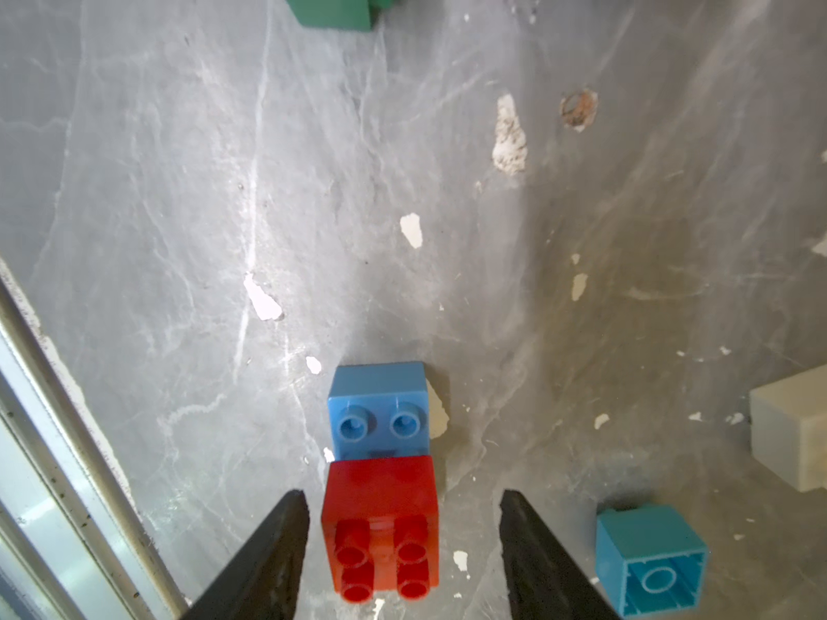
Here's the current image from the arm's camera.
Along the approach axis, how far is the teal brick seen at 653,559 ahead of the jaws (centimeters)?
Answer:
1.8 centimeters.
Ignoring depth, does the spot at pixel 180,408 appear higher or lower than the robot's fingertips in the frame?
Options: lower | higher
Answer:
higher
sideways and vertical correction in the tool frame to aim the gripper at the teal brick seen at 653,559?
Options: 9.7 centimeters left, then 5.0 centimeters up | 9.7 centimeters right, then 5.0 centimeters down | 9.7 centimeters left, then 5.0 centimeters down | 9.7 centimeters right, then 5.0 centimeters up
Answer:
9.7 centimeters right, then 5.0 centimeters down
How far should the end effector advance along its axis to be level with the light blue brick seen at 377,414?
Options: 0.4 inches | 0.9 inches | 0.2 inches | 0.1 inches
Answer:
0.9 inches
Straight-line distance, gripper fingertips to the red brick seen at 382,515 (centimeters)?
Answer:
0.5 centimeters.
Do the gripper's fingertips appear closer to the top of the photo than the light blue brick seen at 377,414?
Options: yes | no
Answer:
no
